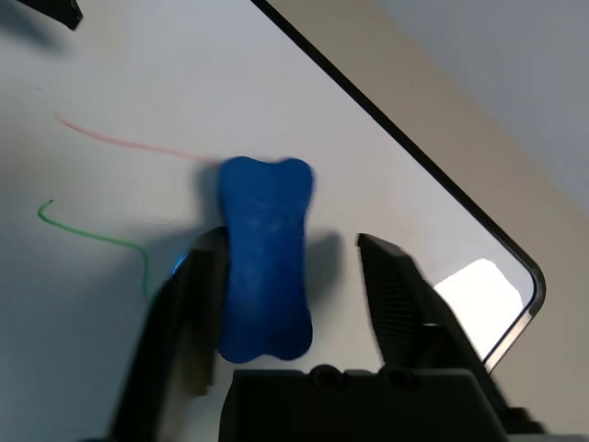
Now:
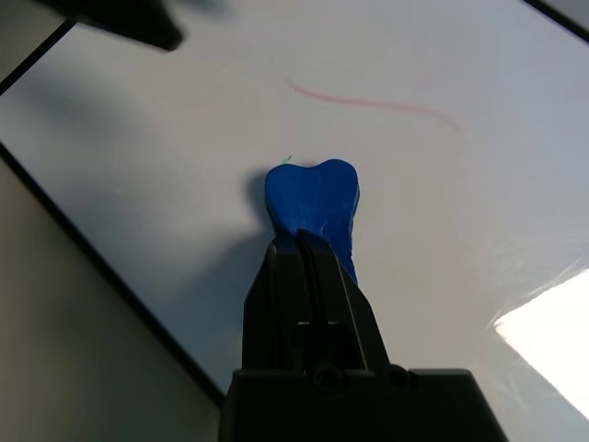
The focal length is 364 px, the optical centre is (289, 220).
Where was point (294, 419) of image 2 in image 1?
on the gripper
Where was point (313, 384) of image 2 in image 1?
on the gripper
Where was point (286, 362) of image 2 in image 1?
on the gripper
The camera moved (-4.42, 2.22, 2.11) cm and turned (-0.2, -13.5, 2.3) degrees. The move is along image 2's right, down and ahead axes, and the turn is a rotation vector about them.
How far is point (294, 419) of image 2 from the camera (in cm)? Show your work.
Same point in image 1: it moves with the camera, so can't triangulate
Depth by eye ≈ 5.7 cm
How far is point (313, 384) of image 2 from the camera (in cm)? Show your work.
Same point in image 1: it moves with the camera, so can't triangulate
Depth by eye ≈ 6.4 cm
